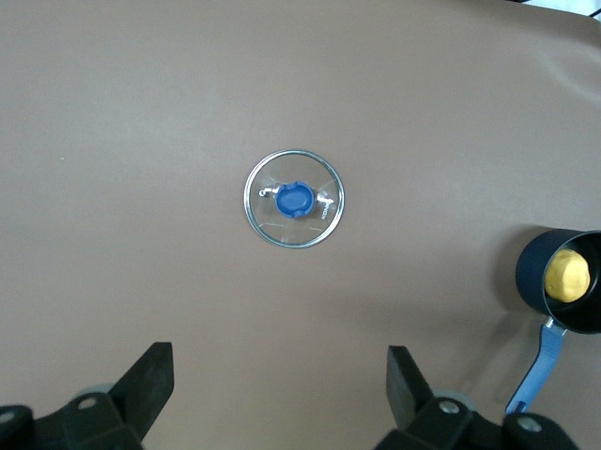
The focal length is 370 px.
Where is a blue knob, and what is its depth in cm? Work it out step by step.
Pixel: (295, 199)
Endpoints: (276, 205), (313, 195)
Span in the image = √((313 - 276)² + (205 - 195)²) = 38 px
True span ≈ 6.2 cm
Depth = focal length × true span / span in the image = 370 × 6.2 / 38 = 60.4 cm
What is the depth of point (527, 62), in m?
0.628
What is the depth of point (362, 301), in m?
0.655
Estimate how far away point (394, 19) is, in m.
0.614
